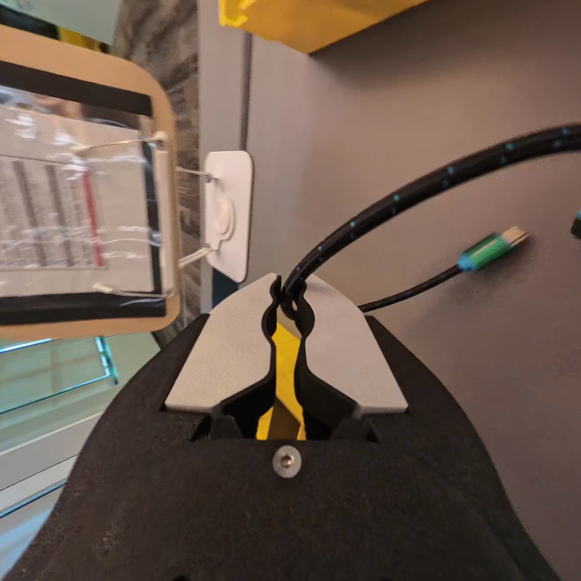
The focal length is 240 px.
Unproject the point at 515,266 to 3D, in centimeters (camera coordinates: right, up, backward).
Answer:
(16.7, 1.8, -18.1)

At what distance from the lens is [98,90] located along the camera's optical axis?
0.26 metres

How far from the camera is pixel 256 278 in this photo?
0.43 meters

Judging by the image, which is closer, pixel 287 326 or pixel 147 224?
pixel 147 224

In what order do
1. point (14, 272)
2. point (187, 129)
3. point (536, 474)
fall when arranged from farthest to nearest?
point (187, 129)
point (14, 272)
point (536, 474)

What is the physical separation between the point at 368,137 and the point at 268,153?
165mm

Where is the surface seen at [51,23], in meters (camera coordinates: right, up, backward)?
(-2.941, 3.291, -3.004)

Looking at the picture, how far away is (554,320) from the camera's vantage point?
0.560ft

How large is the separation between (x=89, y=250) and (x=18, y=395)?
4711 mm

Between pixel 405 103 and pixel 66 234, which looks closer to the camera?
pixel 405 103

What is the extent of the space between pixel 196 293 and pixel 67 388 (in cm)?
262.8

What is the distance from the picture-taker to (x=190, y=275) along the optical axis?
269.9cm

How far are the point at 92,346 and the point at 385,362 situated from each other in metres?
5.56

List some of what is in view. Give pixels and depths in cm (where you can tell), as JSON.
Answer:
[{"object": "black braided HDMI cable", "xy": [408, 192]}, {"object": "yellow bin", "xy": [314, 22], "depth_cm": 22.0}]

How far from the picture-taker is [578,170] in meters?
0.15

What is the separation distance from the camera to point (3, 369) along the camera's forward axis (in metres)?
3.61

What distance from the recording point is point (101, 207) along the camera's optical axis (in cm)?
30.2

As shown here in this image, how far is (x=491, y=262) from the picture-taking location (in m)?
0.19
